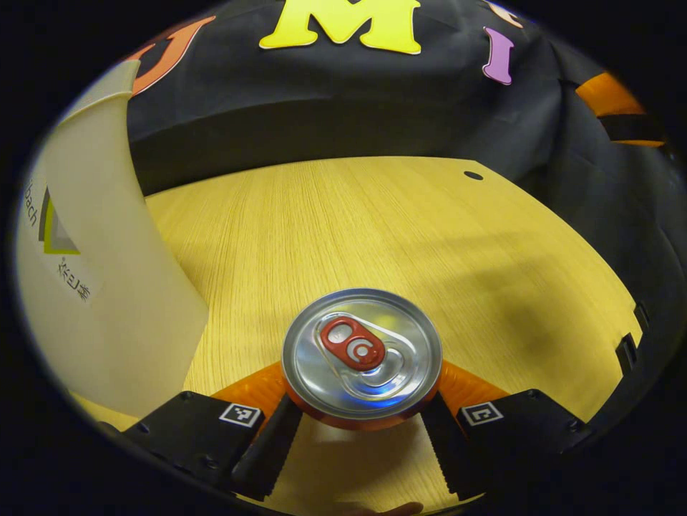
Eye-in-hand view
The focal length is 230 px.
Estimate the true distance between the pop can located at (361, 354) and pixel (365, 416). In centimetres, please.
Roughly 3.3 cm.
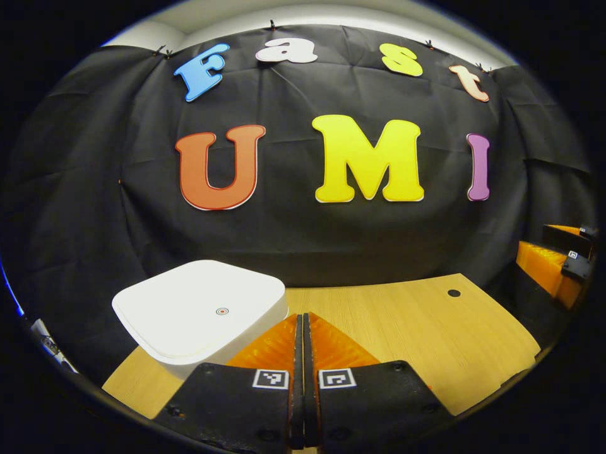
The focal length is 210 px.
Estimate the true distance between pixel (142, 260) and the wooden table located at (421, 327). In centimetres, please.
Roughly 95.2 cm.
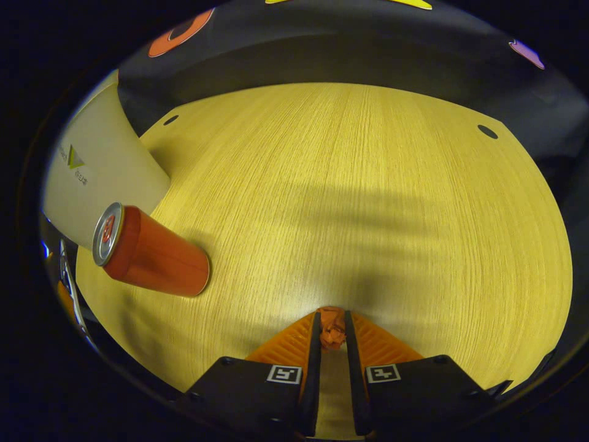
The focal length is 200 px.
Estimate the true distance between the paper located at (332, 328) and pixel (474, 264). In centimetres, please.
Roughly 16.5 cm.
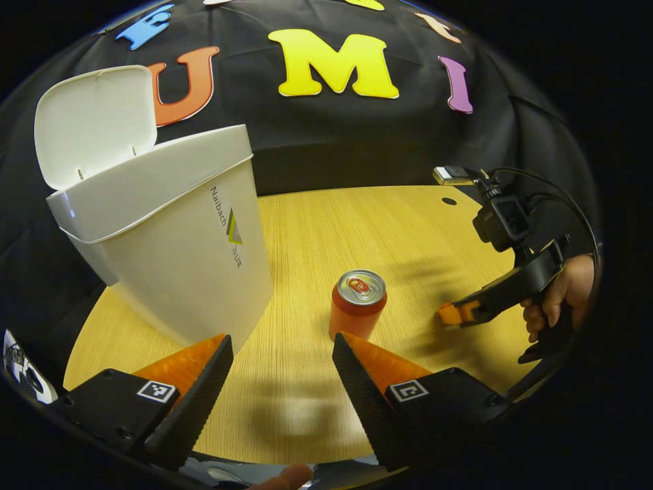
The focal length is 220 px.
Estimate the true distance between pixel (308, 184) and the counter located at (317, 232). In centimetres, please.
Roughly 20.0 cm.
